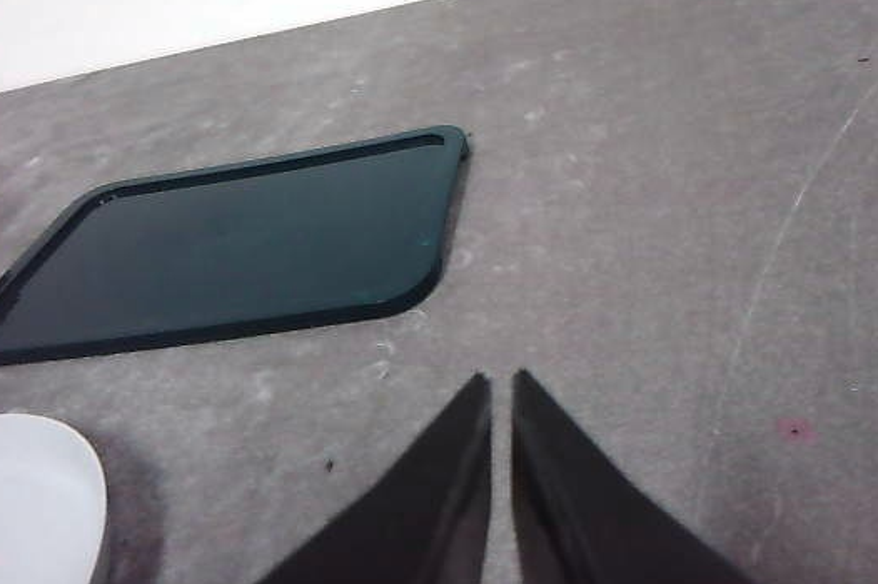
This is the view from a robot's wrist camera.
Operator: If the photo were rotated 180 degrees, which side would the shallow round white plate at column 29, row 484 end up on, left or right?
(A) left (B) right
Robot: B
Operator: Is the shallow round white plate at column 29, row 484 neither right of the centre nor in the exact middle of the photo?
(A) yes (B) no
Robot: A
